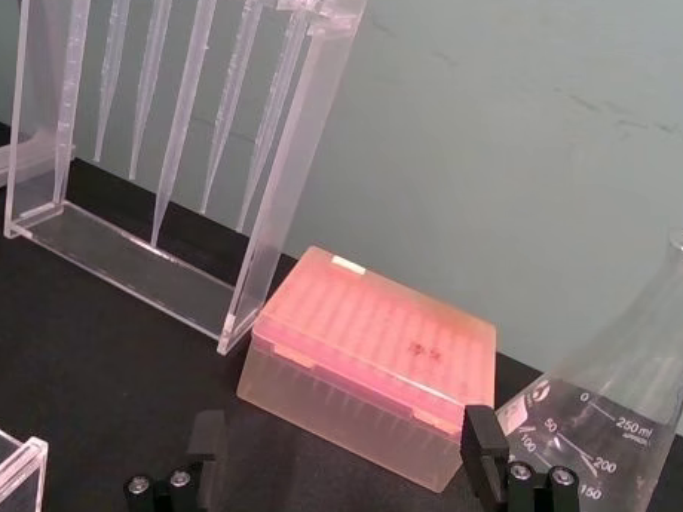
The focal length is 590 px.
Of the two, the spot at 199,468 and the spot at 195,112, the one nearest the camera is the spot at 199,468.
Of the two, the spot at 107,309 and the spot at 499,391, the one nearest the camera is the spot at 107,309.
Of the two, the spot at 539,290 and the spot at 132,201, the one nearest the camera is the spot at 132,201.
